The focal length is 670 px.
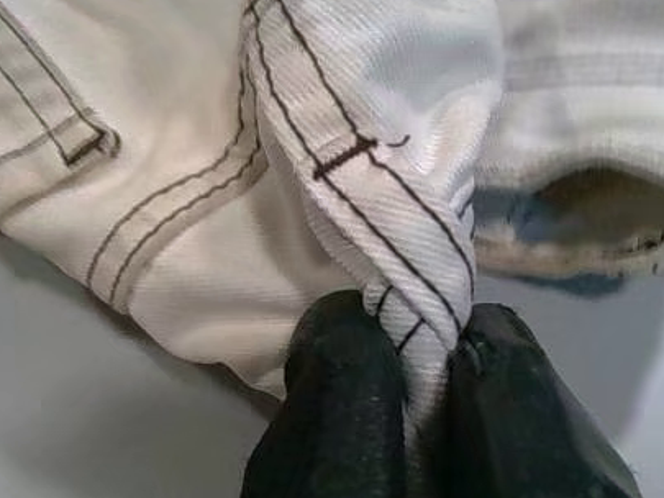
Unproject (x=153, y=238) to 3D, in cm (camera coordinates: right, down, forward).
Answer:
(-3.1, -0.2, 11.7)

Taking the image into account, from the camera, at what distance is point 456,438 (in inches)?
2.78

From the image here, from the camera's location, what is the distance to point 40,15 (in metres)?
0.14

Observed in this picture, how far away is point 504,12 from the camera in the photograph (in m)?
0.13

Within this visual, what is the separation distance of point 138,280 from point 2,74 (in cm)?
5.6

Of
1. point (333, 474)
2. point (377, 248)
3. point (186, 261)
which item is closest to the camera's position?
point (333, 474)

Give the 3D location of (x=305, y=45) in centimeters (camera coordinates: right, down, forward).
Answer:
(-0.4, -2.9, 9.6)

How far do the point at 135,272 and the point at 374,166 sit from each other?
5.2cm

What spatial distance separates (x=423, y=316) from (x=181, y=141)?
0.219ft

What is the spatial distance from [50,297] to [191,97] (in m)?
0.05

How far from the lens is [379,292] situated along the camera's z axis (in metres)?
0.08

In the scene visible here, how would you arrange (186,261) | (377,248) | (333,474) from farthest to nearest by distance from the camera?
(186,261) > (377,248) > (333,474)

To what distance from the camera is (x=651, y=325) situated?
136mm

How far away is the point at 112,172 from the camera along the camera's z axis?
12.7 cm

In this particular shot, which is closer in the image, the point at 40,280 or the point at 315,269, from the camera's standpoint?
the point at 315,269

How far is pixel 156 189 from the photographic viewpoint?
12.2cm

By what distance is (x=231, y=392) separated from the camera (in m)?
0.12

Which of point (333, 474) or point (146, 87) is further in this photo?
point (146, 87)

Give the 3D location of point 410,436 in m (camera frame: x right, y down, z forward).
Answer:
(0.009, 0.022, 0.076)

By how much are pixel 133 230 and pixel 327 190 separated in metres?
0.05

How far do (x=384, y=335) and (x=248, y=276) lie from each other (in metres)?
0.04

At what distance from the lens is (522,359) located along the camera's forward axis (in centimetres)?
7.1
